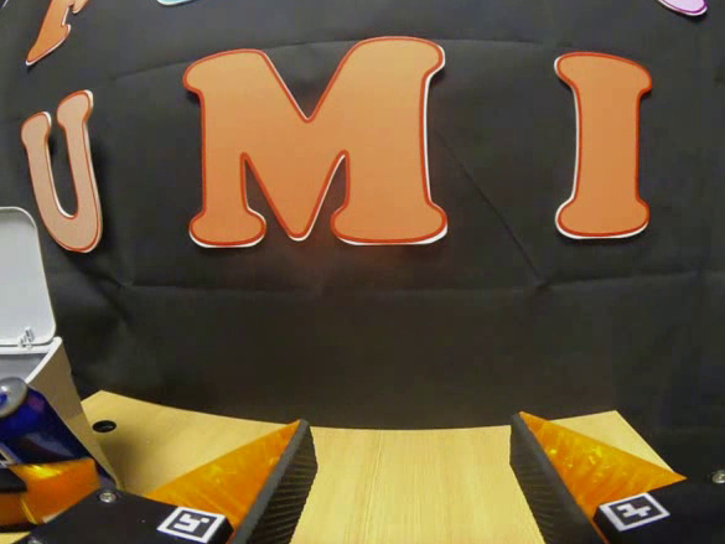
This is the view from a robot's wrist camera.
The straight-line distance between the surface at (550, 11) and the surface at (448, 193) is 35 cm.
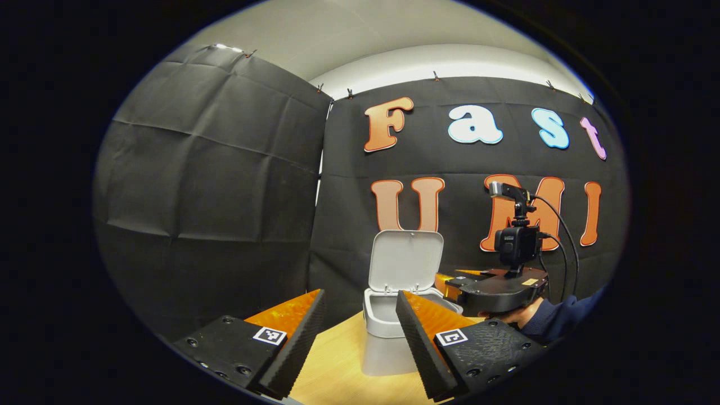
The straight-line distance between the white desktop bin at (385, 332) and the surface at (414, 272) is 24 cm.
